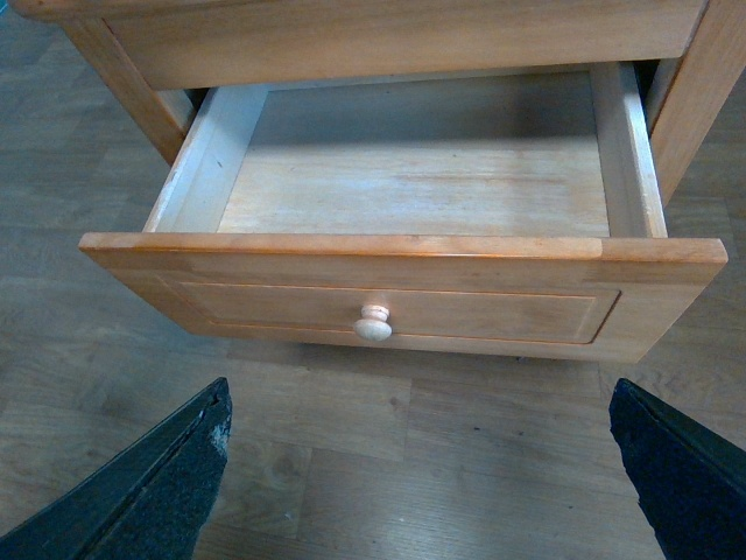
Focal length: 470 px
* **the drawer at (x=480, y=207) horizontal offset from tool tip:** 79 millimetres right.
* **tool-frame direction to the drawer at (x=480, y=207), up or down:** Down.
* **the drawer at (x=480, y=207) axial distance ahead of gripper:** 287 millimetres.
